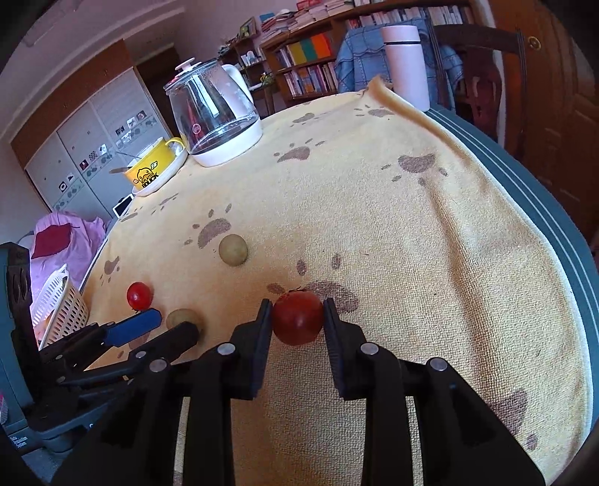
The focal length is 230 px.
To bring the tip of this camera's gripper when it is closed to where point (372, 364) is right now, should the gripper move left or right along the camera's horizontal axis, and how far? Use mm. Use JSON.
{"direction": "right", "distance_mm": 25}

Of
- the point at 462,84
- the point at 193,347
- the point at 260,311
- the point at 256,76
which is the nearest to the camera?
the point at 260,311

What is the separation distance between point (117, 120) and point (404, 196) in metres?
3.890

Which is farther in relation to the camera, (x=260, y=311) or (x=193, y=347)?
(x=193, y=347)

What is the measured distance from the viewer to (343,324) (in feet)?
0.313

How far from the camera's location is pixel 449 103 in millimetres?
655

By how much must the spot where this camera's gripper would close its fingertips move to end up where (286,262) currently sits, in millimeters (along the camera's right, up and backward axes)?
(-10, 24, -52)

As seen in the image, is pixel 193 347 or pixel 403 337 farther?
pixel 193 347

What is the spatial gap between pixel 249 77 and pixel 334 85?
46.68 inches

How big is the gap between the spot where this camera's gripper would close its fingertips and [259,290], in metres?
0.052

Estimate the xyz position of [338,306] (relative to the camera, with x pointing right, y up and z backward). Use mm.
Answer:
(26, -38, -142)

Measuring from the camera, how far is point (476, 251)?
12.2 cm

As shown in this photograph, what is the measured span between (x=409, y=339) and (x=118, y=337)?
0.695 feet

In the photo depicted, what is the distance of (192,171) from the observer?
416mm

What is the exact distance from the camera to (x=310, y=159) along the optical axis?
268 mm

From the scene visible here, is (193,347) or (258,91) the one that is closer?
(193,347)

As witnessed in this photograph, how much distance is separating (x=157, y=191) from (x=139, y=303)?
13.47 inches

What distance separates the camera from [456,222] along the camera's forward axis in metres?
0.145

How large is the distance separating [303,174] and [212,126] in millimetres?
214

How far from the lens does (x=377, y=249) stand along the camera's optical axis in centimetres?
16.1

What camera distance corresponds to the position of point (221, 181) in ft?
1.029

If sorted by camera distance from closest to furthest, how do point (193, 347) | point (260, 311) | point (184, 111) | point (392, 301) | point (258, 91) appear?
1. point (260, 311)
2. point (392, 301)
3. point (193, 347)
4. point (184, 111)
5. point (258, 91)

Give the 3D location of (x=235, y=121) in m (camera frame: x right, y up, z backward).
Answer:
(-0.106, 0.213, -0.343)

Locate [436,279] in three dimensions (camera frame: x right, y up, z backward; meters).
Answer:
(0.089, -0.021, -0.128)

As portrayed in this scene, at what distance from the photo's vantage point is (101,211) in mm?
2614

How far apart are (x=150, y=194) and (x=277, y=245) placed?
0.429 m

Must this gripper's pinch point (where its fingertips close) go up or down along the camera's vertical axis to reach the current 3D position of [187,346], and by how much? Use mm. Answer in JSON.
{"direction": "down", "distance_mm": 31}
